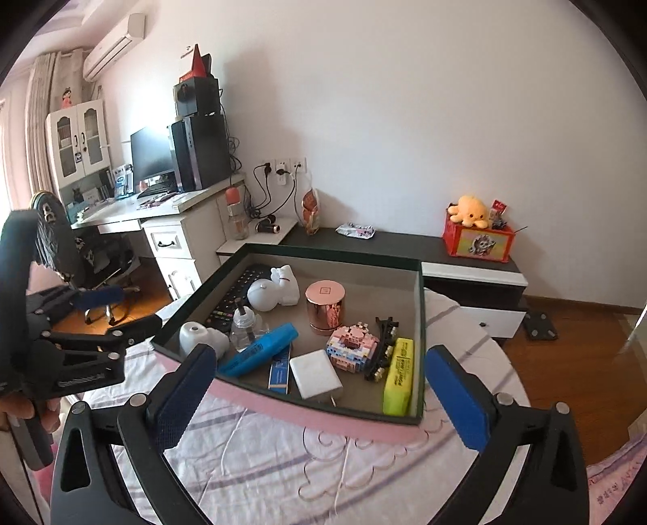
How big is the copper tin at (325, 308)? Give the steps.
Physical span ≈ 6.6 cm
Opposite edges: (325, 280), (325, 334)
Span in the image = 334 - 280 = 54 px
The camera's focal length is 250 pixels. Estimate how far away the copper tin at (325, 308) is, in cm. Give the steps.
Depth = focal length · physical span / span in the image = 250 · 6.6 / 54 = 30.6 cm
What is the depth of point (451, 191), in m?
1.070
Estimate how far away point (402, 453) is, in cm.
17.1
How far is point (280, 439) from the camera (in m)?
0.194
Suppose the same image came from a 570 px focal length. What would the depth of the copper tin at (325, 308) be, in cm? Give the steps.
Depth = focal length · physical span / span in the image = 570 · 6.6 / 54 = 69.7 cm
